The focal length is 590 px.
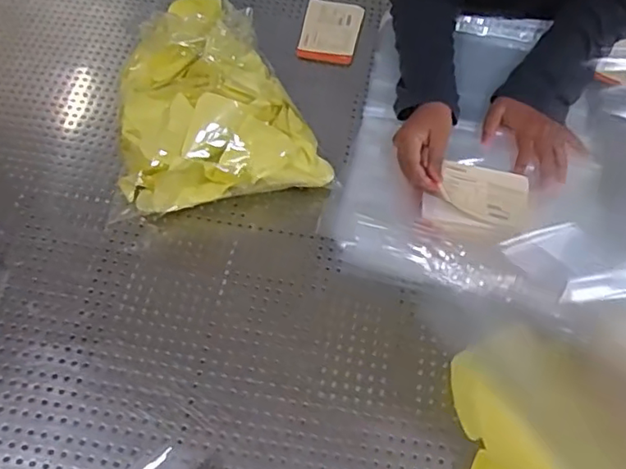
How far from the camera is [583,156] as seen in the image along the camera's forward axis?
77.4 cm

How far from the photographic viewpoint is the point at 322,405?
62.1 centimetres

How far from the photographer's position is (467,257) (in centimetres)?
68.0

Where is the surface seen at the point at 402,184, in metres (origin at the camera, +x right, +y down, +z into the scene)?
(0.111, -0.062, 0.737)

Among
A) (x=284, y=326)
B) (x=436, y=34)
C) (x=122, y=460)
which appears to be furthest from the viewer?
(x=436, y=34)

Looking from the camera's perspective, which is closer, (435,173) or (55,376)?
(55,376)

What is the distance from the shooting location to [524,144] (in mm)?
788

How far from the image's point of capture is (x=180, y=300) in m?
0.675

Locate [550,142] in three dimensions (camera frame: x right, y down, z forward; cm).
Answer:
(31.5, -12.3, 78.7)

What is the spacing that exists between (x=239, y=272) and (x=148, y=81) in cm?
28.7

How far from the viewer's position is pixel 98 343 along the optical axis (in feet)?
2.087

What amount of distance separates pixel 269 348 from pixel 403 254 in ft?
0.629

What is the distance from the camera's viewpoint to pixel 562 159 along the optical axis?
2.540 feet

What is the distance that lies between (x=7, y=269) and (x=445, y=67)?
0.627m

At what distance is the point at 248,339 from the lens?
653mm

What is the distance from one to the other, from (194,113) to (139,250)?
17.6 cm

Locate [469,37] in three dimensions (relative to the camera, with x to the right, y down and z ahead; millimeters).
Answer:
(242, -305, 911)

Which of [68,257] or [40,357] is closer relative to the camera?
[40,357]

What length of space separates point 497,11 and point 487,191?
13.61 inches

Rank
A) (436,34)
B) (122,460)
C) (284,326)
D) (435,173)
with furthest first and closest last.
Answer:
(436,34) → (435,173) → (284,326) → (122,460)

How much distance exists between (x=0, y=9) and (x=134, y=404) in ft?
2.307

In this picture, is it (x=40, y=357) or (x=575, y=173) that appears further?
(x=575, y=173)

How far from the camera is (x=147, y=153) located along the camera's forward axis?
69.0cm
